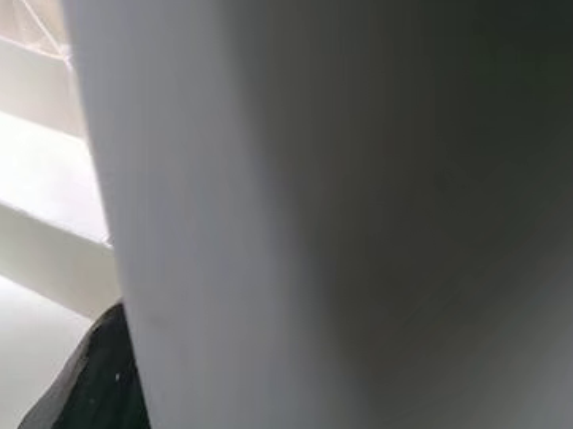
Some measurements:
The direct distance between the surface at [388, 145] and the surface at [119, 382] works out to 3.5 centimetres.
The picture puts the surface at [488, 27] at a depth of 4.5 centimetres.
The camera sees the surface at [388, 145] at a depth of 4.8 centimetres.
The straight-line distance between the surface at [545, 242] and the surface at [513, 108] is 1.1 centimetres.
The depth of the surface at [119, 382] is 6.3 centimetres.
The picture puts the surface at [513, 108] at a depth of 4.7 centimetres.
